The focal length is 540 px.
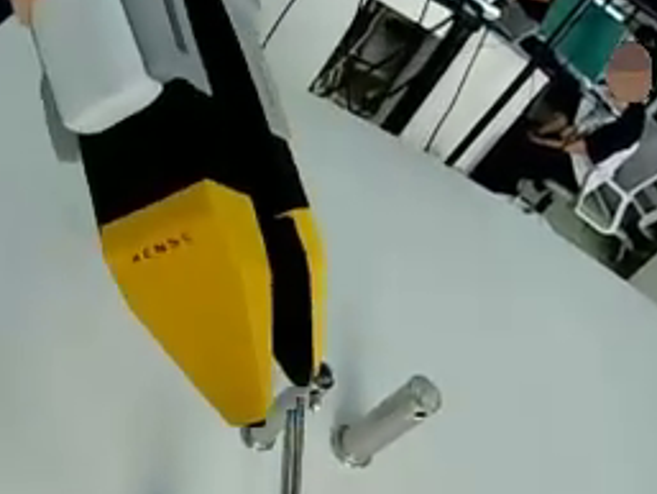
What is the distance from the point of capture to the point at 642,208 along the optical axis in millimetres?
3166

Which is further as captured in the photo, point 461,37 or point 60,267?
point 461,37

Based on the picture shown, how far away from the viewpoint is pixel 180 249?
98 millimetres

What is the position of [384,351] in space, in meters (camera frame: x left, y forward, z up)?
(-0.038, 0.347, -0.068)

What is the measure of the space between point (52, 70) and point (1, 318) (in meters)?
0.17

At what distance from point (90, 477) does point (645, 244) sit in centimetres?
382.9

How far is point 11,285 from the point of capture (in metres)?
0.23

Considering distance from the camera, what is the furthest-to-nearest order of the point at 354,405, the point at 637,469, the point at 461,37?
the point at 461,37 → the point at 637,469 → the point at 354,405

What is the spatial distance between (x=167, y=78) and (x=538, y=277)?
543mm

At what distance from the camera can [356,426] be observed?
0.875 ft

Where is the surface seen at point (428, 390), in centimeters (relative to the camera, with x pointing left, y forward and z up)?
(-4.8, 24.4, -6.6)

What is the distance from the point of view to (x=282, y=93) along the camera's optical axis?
52.2 cm

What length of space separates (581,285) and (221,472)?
1.822ft

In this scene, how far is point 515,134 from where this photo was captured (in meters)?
2.23

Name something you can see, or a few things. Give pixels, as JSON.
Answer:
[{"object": "thin cotter pin", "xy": [290, 485]}]

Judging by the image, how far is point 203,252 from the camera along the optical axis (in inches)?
3.89

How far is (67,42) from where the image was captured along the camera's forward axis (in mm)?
90

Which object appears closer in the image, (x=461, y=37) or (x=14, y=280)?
(x=14, y=280)
